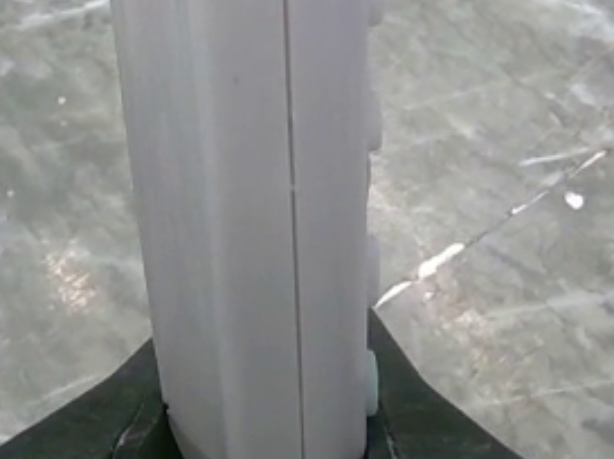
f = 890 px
<question>Give me the depth of the spot at column 324, row 415. (Unit: centimeters)</question>
<answer>The picture puts the spot at column 324, row 415 at a depth of 8.2 centimeters.</answer>
<question>Are the camera and the spot at column 408, row 59 less than 20 centimeters apart? Answer yes or no.</question>
<answer>No.</answer>
<question>How far do you reckon the spot at column 594, row 28 is from the spot at column 408, row 59? (Unit: centimeters)</question>
<answer>The vector from the spot at column 594, row 28 to the spot at column 408, row 59 has a length of 7.1 centimeters.</answer>
<question>distance camera the spot at column 594, row 28
(Unit: centimeters)</question>
<answer>The spot at column 594, row 28 appears at a camera distance of 33.4 centimeters.</answer>
